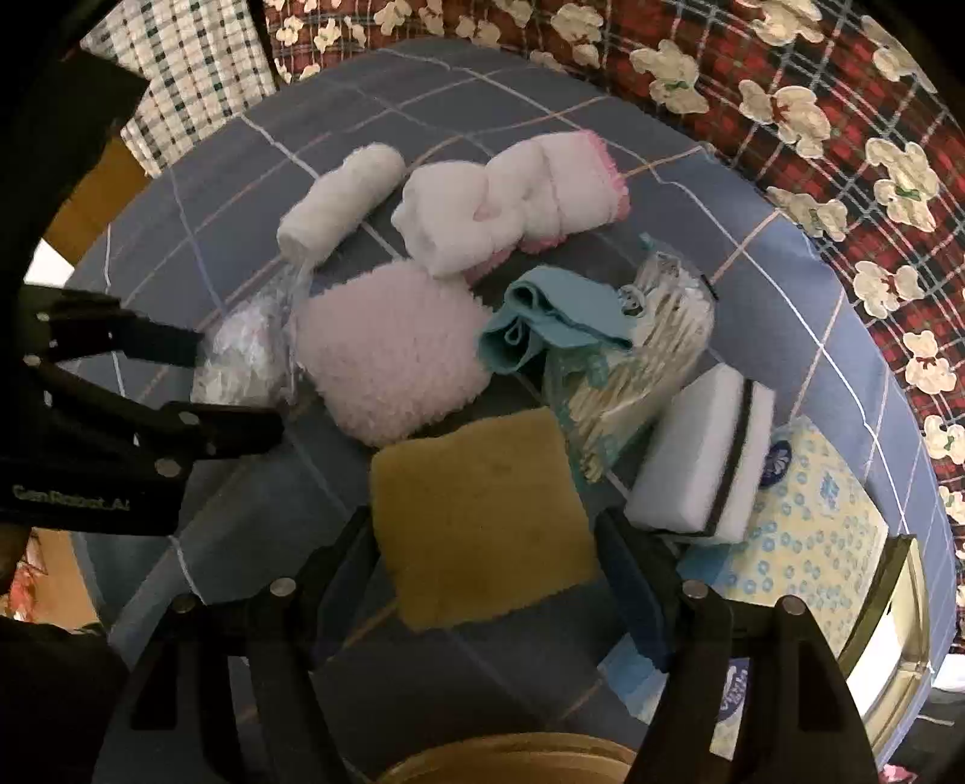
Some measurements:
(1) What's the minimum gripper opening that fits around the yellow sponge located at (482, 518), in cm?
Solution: about 6 centimetres
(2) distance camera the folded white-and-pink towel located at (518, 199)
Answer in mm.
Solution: about 137 millimetres
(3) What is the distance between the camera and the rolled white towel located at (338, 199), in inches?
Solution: about 6 inches
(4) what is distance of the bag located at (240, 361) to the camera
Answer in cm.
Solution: about 12 centimetres
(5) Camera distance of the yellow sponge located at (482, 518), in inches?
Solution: about 4 inches
